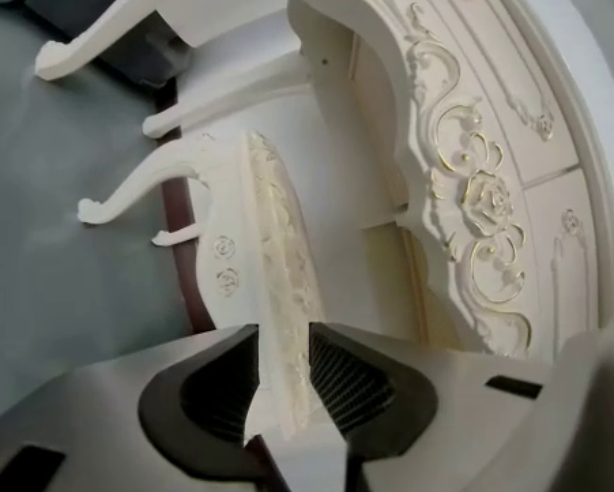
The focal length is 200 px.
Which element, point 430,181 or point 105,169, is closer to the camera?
point 430,181

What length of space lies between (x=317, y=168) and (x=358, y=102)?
0.602ft

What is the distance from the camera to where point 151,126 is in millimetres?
464

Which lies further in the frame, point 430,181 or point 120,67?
point 120,67

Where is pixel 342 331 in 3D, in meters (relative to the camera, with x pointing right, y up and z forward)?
(0.017, -0.040, 0.094)

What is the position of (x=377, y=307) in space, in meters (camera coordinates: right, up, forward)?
(0.162, -0.141, 0.459)

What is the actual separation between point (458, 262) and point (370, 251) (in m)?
0.351

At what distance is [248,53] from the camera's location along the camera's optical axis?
1.476 ft

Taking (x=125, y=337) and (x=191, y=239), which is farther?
(x=191, y=239)

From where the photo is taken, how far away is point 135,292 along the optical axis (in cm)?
38.8

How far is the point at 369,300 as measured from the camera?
1.515 ft

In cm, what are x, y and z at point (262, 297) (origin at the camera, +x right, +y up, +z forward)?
(-4.0, -4.7, 18.1)

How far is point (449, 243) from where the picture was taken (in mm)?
110

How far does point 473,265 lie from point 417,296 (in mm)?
370

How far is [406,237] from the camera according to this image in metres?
0.427

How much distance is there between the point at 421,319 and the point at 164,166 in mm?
565

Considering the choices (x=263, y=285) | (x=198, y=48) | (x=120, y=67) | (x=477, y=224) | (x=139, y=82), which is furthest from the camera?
(x=198, y=48)

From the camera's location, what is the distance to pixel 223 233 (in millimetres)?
198

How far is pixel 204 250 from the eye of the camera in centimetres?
19.6

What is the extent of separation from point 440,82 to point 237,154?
0.688 feet

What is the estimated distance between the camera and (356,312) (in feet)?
1.529

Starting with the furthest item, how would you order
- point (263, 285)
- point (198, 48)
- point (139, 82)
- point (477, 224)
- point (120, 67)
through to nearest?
point (198, 48) > point (139, 82) > point (120, 67) > point (263, 285) > point (477, 224)

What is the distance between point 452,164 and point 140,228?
61.3 centimetres
